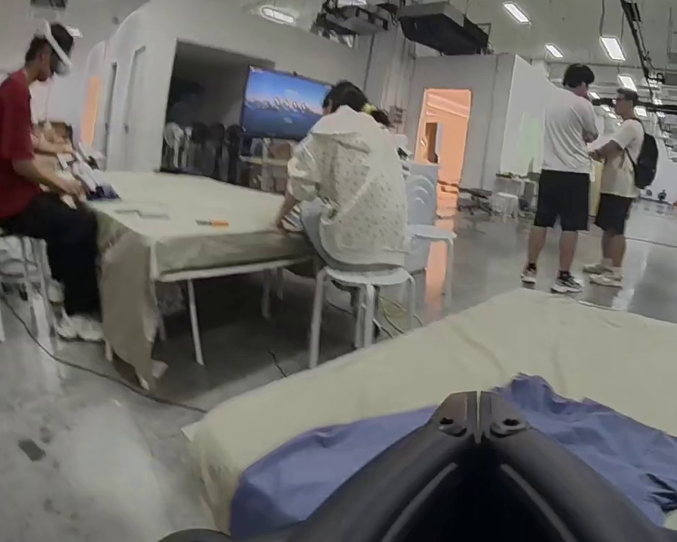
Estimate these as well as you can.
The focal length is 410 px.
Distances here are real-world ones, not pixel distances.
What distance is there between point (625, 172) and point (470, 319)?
~2.66 m

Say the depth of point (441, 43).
Its depth is about 6.81 m.

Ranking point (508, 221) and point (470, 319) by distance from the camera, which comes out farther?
Point (508, 221), I'd say.

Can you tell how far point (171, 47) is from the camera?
Close to 5.57 m.

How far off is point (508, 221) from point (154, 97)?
About 5.99 m, straight-line.

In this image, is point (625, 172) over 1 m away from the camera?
Yes.

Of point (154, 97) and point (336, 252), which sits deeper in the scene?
I think point (154, 97).

